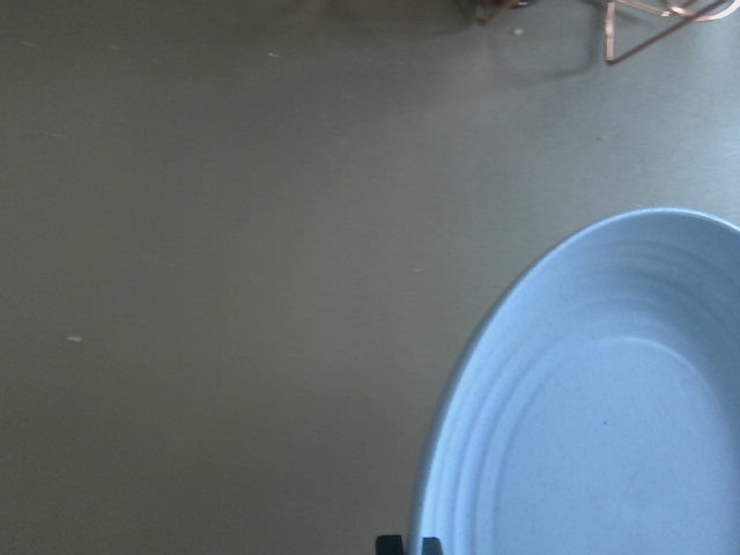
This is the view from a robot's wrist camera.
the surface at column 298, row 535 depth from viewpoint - 271 millimeters
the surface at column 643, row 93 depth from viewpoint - 391 millimeters
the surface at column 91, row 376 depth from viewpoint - 244 millimeters
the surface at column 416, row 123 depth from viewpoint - 320 millimeters
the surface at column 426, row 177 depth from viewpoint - 318 millimeters
